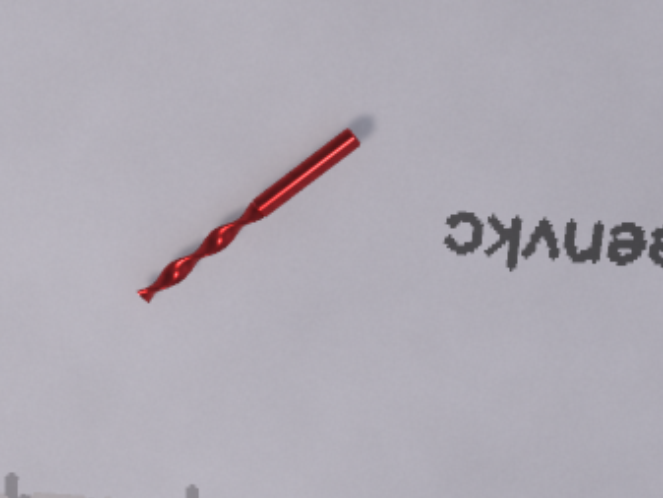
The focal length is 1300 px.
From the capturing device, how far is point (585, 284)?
11.39 inches

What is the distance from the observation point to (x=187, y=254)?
281 mm

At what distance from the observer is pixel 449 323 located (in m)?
0.289

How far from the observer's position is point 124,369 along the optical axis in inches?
11.24

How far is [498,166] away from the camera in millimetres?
282
